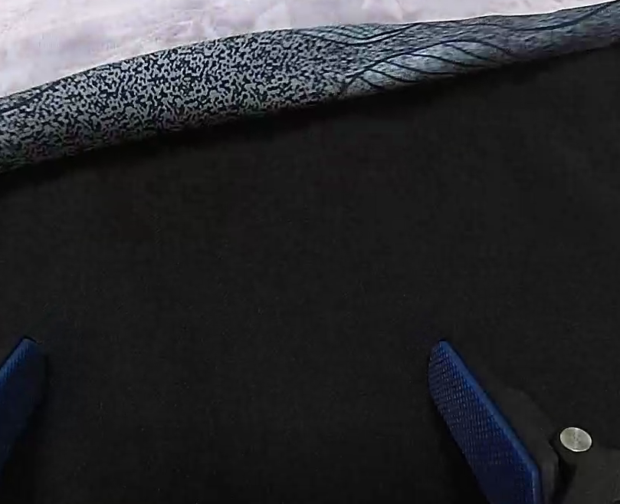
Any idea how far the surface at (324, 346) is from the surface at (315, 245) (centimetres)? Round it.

3

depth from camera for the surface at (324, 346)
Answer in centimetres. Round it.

12

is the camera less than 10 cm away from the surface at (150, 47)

No

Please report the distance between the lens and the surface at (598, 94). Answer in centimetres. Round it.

17

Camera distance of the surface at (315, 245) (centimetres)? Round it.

13

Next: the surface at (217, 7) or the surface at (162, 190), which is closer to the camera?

surface at (162, 190)

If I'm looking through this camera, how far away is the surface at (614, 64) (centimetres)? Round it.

18

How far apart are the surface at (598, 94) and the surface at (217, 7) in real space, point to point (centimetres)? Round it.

18

